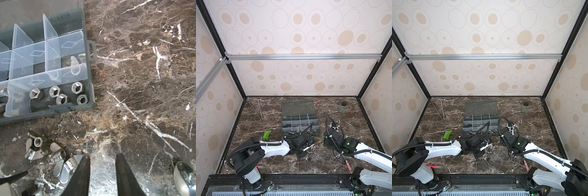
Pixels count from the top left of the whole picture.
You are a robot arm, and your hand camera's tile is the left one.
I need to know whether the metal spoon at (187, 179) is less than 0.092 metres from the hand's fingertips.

no

